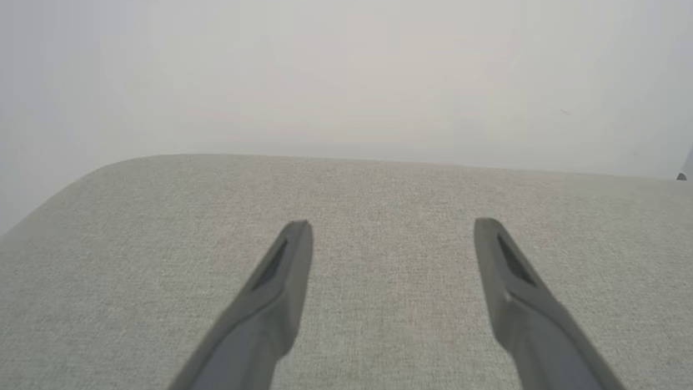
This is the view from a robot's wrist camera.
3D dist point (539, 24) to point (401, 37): 0.203 meters
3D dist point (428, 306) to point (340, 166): 0.217 meters
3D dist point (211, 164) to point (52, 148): 0.447 meters
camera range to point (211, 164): 0.469 meters
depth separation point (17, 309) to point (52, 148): 0.448 meters
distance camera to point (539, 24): 0.552 meters
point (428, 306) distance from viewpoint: 0.271 meters
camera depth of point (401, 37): 0.583 meters
